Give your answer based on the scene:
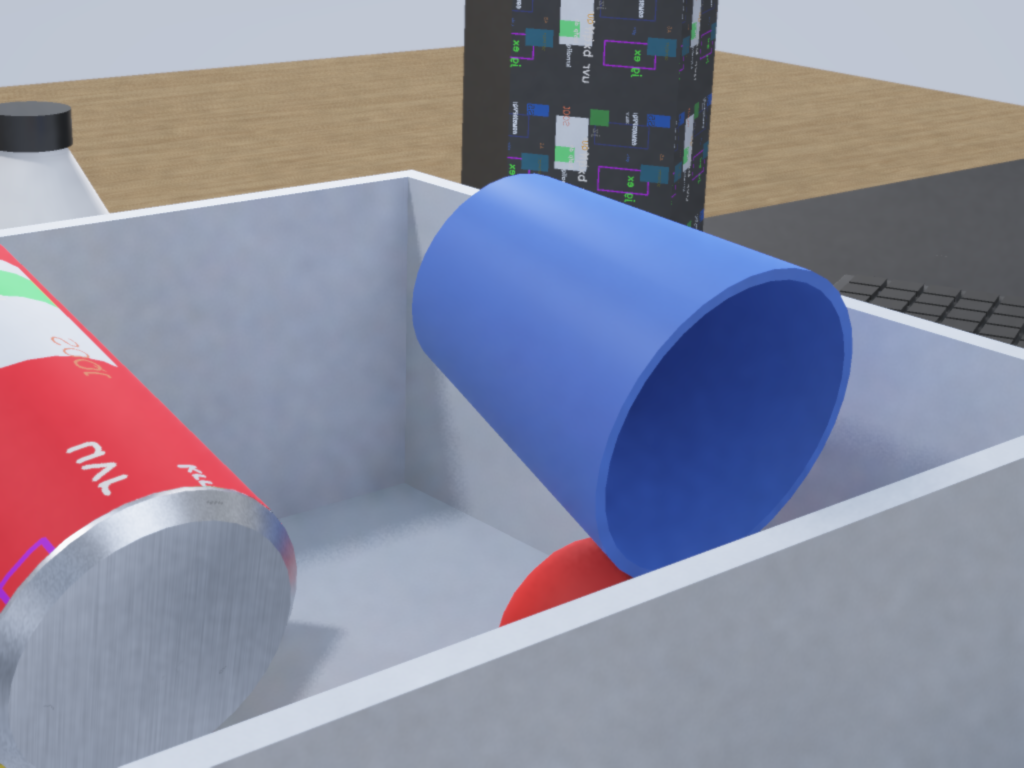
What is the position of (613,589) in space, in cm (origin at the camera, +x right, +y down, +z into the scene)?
(1.8, 3.6, 30.5)

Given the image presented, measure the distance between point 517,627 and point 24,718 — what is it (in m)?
0.09

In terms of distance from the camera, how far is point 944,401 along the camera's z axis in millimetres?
458

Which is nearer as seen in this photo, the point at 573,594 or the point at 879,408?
the point at 573,594

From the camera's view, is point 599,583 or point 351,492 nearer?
point 599,583

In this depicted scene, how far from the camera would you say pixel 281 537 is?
328mm

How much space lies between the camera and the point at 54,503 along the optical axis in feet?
0.99

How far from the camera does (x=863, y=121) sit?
500.7 cm

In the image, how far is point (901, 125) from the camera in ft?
16.29

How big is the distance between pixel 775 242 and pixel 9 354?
29.33 inches

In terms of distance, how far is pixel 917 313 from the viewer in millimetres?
841

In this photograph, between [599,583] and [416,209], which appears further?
[416,209]

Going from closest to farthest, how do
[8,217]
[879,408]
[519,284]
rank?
[519,284] → [879,408] → [8,217]

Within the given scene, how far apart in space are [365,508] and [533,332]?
234 millimetres

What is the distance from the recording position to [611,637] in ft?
0.97

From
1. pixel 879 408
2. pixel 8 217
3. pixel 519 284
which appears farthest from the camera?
pixel 8 217

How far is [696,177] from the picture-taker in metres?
0.76

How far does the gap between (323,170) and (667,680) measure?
12.874ft

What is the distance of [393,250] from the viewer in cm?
62.1

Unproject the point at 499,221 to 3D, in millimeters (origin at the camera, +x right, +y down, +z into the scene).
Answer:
(-3, -41, 437)

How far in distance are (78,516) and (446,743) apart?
0.08 meters

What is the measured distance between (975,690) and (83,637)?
19.6cm

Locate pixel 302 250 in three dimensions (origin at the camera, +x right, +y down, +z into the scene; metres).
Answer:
(-0.072, -0.046, 0.594)
